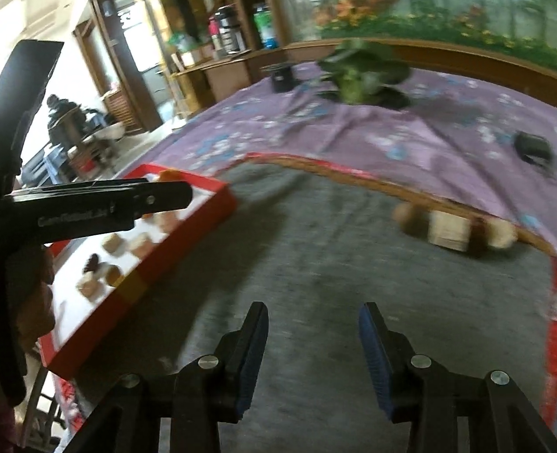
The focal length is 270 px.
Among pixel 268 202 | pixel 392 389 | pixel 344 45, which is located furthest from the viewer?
pixel 344 45

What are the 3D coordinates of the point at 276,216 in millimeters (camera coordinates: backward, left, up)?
(-260, 2, 9)

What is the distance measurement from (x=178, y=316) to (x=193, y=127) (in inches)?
17.93

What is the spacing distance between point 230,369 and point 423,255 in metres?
0.17

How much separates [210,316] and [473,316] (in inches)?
7.61

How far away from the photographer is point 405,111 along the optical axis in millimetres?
336

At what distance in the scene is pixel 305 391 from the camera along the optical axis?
0.14 meters

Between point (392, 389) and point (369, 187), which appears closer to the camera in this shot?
point (392, 389)

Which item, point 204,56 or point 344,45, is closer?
point 344,45

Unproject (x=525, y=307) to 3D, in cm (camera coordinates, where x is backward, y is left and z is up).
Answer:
(-12.5, -17.1, -5.5)

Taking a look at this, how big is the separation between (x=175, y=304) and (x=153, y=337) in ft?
0.12

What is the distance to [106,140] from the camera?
274.7 centimetres

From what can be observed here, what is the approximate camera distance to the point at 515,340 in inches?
4.50

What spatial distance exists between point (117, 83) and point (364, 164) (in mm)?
4353

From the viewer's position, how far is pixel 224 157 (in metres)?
0.39

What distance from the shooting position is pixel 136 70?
2.90 meters

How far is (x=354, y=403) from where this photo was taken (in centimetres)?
13.1

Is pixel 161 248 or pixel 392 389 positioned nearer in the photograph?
pixel 392 389

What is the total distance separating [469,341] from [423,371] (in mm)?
108

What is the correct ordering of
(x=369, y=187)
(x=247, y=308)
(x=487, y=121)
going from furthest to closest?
1. (x=487, y=121)
2. (x=369, y=187)
3. (x=247, y=308)

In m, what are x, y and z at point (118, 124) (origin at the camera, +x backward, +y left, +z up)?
(-2.735, 1.982, 1.250)

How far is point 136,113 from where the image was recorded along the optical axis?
129.15 inches

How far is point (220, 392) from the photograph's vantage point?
68 mm
